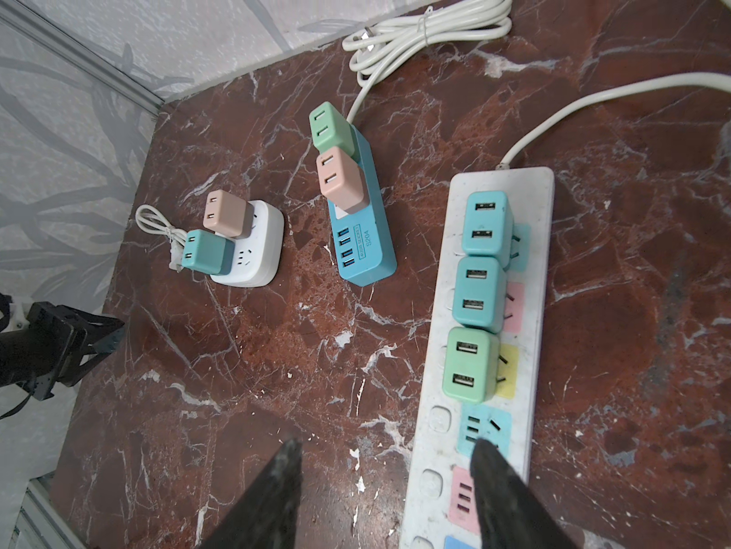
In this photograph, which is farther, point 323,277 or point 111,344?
point 111,344

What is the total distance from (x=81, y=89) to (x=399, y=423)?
2.695 ft

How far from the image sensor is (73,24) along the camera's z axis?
0.564 metres

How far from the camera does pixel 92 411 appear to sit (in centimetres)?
54.6

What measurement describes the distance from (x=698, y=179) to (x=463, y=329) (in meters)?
0.195

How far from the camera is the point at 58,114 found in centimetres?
60.9

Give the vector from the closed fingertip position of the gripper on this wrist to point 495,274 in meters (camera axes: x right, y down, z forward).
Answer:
(0.076, -0.051, 0.092)

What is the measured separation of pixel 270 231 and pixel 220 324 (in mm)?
143

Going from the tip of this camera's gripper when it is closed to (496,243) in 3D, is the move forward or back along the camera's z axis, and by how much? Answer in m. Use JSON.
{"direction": "forward", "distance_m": 0.095}

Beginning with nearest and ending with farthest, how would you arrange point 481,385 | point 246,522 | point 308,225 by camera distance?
point 246,522, point 481,385, point 308,225

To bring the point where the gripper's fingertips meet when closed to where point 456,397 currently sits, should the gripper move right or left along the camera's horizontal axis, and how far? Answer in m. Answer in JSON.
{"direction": "right", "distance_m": 0.051}

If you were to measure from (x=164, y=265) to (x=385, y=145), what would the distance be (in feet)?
1.363

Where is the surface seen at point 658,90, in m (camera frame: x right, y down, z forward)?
(0.225, -0.132, 0.225)

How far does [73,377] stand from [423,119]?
1.771 feet

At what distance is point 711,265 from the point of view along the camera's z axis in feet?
0.621

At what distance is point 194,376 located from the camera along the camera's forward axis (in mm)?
430

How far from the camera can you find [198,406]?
1.355ft

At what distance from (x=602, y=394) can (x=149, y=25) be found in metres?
0.768

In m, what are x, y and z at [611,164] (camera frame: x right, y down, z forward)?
(0.192, -0.080, 0.231)

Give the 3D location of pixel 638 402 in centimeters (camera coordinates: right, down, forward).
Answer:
(18.1, 7.9, 19.4)

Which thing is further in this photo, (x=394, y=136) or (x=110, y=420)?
(x=110, y=420)

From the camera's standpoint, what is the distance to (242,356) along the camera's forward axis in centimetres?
39.1

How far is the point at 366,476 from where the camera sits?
278 millimetres

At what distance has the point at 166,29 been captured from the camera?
0.535 meters

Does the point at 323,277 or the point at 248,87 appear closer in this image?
the point at 323,277

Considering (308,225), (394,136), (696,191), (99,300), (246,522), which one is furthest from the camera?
(99,300)

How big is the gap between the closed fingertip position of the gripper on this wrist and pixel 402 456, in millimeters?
199
